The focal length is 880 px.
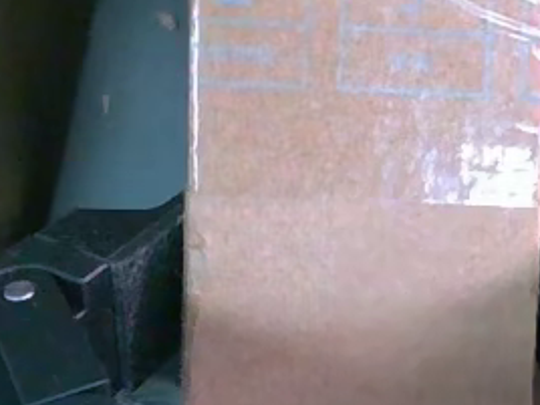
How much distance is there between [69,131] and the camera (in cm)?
46.5

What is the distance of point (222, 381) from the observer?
0.130 metres

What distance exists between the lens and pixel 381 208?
0.126 metres

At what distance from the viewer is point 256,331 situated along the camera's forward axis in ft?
0.423

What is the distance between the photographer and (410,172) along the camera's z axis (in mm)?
125

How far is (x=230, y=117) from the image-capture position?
123 mm

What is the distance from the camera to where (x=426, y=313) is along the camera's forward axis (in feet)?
0.422

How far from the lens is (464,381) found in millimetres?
130

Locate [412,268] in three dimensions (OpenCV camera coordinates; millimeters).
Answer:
(21, 9, 127)

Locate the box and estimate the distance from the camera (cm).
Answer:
(373, 154), 12.4 cm

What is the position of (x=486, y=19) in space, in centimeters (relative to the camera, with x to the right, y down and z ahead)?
(3.0, -2.6, 12.0)
